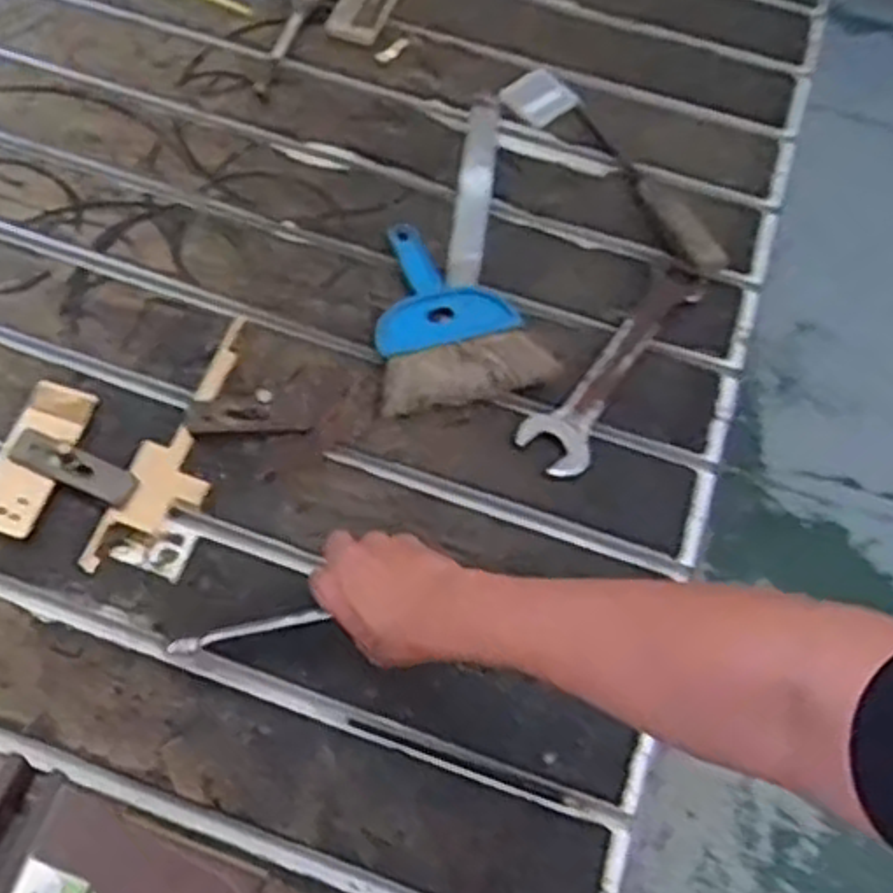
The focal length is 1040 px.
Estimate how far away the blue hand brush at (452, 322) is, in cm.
87.3
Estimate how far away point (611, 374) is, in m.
0.85
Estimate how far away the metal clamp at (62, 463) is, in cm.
78.5
